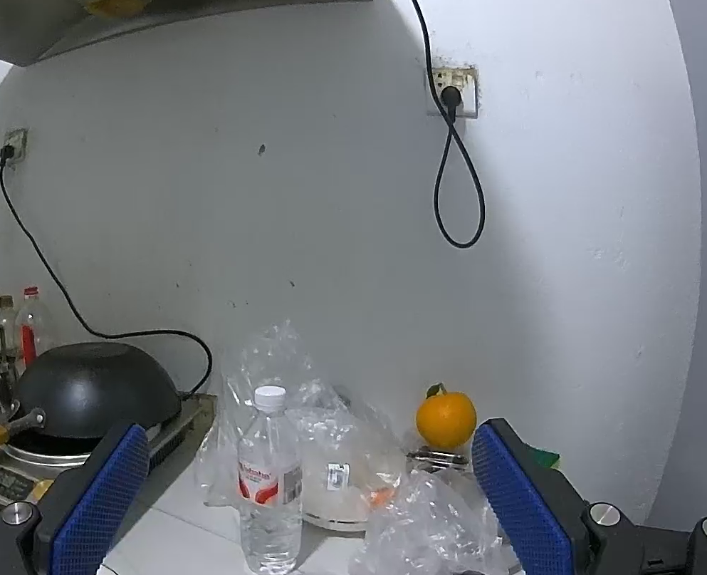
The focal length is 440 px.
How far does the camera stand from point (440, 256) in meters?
0.723

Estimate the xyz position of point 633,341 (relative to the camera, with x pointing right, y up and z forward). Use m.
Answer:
(0.524, -0.096, 0.691)

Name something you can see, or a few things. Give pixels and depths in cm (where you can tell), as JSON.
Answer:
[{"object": "large orange", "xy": [445, 419], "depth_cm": 63.1}, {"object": "water bottle", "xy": [270, 482]}, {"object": "black wok", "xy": [100, 389], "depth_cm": 55.7}]

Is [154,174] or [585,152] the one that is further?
[154,174]

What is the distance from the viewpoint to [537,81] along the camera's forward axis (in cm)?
67.0

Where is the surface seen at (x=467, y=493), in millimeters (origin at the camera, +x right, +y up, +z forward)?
(131, -226, 437)

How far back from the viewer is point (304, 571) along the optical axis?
433mm

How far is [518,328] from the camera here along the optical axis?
0.717 m

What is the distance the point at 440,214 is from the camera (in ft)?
2.349

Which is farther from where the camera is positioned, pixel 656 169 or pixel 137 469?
pixel 656 169

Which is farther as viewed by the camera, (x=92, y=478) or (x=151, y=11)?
(x=151, y=11)

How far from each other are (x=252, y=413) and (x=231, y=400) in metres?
0.040

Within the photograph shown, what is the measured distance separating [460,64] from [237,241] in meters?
0.512

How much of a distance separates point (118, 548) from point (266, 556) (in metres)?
0.197

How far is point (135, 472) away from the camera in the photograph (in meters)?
0.096

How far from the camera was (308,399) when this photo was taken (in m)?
0.587

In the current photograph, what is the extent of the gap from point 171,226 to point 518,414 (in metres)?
0.732

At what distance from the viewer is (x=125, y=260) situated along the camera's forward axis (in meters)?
0.794
